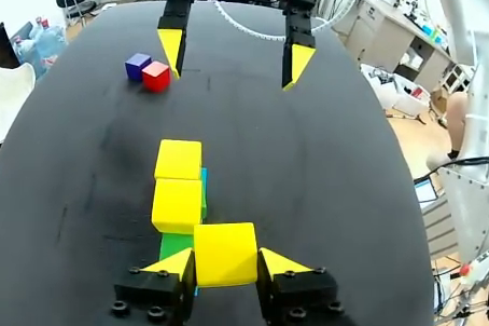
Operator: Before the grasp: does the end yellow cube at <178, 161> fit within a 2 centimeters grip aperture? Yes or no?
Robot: no
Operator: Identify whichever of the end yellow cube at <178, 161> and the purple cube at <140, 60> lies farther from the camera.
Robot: the purple cube
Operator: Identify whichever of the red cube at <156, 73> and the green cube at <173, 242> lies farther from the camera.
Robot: the red cube
